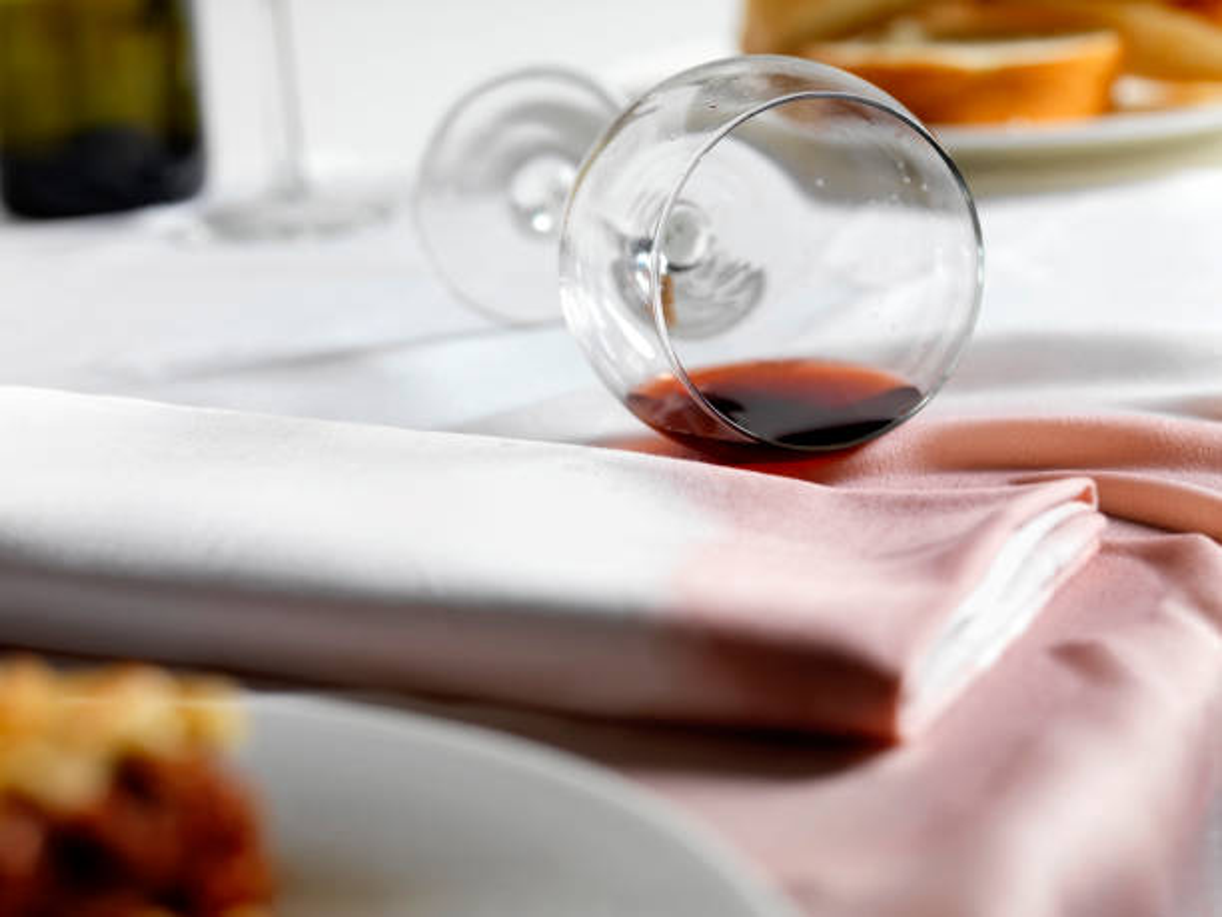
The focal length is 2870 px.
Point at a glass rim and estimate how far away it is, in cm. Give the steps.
Location: (685, 178)
Opposite edges: (721, 422), (881, 102)
Size in the image = sqrt((881 - 721)^2 + (422 - 102)^2) = 358 px
Physical size ≈ 7.3 cm
Distance = focal length * physical size / size in the image = 2870 * 7.3 / 358 = 58.5 cm
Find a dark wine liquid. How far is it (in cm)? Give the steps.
Location: (779, 402)
Opposite edges: (629, 404), (921, 400)
Size in the image = sqrt((921 - 629)^2 + (404 - 400)^2) = 292 px
Physical size ≈ 6.1 cm
Distance = focal length * physical size / size in the image = 2870 * 6.1 / 292 = 60.0 cm
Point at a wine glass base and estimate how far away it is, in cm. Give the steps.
Location: (292, 216)
Opposite edges: (200, 222), (394, 208)
Size in the image = sqrt((394 - 200)^2 + (222 - 208)^2) = 195 px
Physical size ≈ 6.0 cm
Distance = focal length * physical size / size in the image = 2870 * 6.0 / 195 = 88.3 cm
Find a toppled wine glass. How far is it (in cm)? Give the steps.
Location: (719, 244)
Opposite edges: (424, 168), (975, 308)
Size in the image = sqrt((975 - 424)^2 + (308 - 168)^2) = 569 px
Physical size ≈ 12.3 cm
Distance = focal length * physical size / size in the image = 2870 * 12.3 / 569 = 62.0 cm
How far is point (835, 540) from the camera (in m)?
0.52
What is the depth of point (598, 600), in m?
0.49
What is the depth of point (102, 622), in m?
0.52
